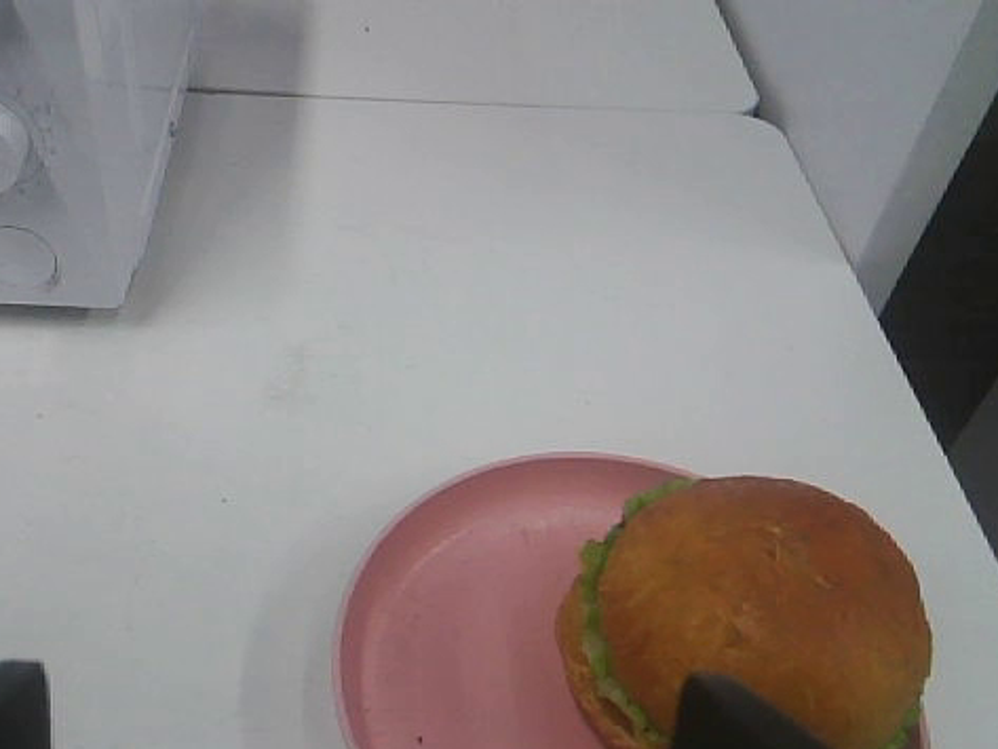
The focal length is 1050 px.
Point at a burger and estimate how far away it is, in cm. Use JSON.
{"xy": [752, 612], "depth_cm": 31.4}
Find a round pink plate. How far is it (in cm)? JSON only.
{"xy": [477, 699], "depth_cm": 38.8}
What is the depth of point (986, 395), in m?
0.692
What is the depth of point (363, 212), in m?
0.605
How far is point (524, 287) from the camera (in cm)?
56.3
